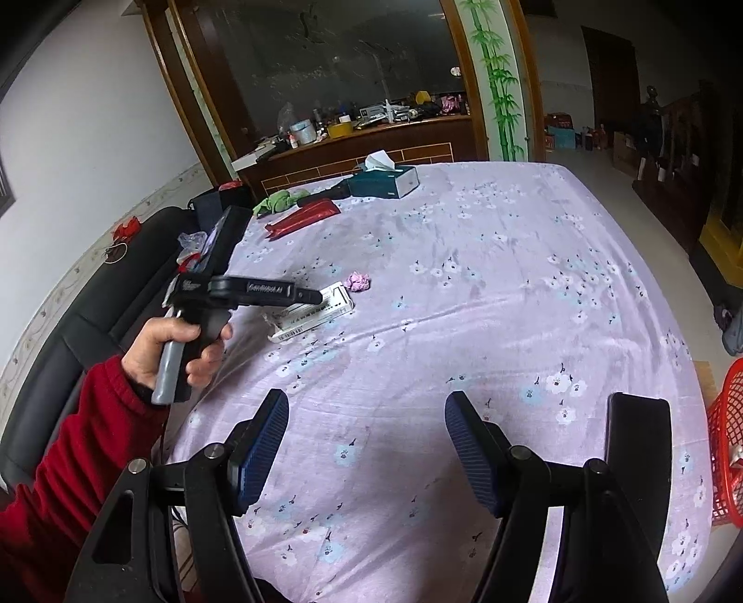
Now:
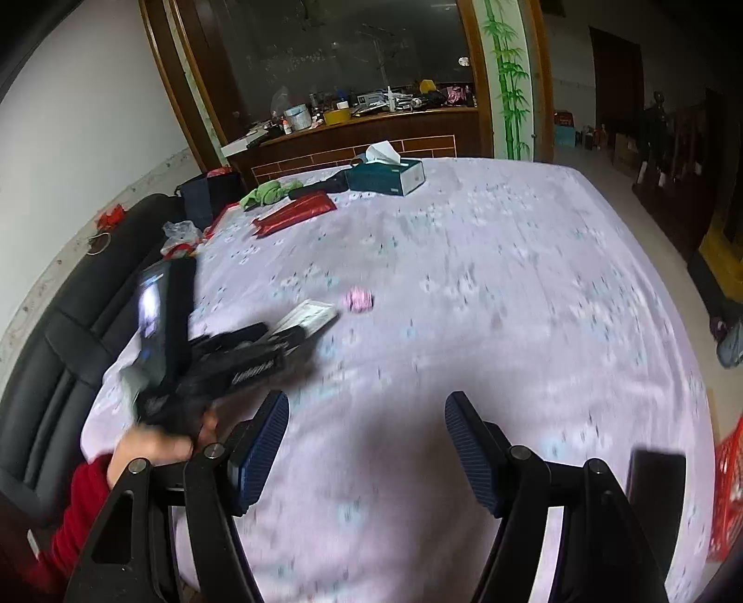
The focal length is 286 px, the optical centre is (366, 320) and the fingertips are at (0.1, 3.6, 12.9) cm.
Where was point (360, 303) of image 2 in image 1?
[358, 284]
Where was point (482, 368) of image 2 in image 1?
[461, 327]
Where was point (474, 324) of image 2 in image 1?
[456, 296]
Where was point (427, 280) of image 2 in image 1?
[417, 264]
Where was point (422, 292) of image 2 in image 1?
[412, 274]
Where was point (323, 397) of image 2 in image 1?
[326, 357]
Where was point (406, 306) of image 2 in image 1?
[398, 286]
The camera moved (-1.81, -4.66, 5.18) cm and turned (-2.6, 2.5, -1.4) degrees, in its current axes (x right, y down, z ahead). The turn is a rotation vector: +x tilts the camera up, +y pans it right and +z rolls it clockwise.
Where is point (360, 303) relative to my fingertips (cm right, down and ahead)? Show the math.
In image 1: (358, 284)
Lens distortion: small
Corrected for the turn = (358, 284) rotated by (2.6, -2.5, 1.4) degrees = (346, 270)
Disparity in y = 270 - 303 = -33 px
Pixels from centre = 270 - 320 = -50 px
Depth = (focal length × move down - pixels from centre × move ahead) / disparity = (286 × (-4.66) - (-50) × 5.18) / (-33) = (-1332.76 - (-259)) / (-33) = -1073.76 / (-33) = 32.5 cm
Right of the camera = (x - centre x) × depth / focal length = (360 - 366) × 32.5 / 286 = -0.7 cm
Down from the camera = (y - centre y) × depth / focal length = (303 - 320) × 32.5 / 286 = -1.9 cm
Offset = (right, down, depth) - fingertips = (-0.7, -1.9, 32.5) - (0.1, 3.6, 12.9) = (-0.8, -5.5, 19.6) cm
Between the fingers? no
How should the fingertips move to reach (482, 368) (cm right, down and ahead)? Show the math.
In image 1: (461, 327)
Lens distortion: small
Corrected for the turn = (461, 327) rotated by (2.6, -2.5, 1.4) degrees = (447, 316)
Disparity in y = 316 - 368 = -52 px
Pixels from centre = 316 - 320 = -4 px
Depth = (focal length × move down - pixels from centre × move ahead) / disparity = (286 × (-4.66) - (-4) × 5.18) / (-52) = (-1332.76 - (-20.72)) / (-52) = -1312.04 / (-52) = 25.2 cm
Right of the camera ≈ 11.0 cm
Down from the camera ≈ 4.5 cm
Offset = (right, down, depth) - fingertips = (11.0, 4.5, 25.2) - (0.1, 3.6, 12.9) = (10.9, 0.9, 12.3) cm
Between the fingers? no
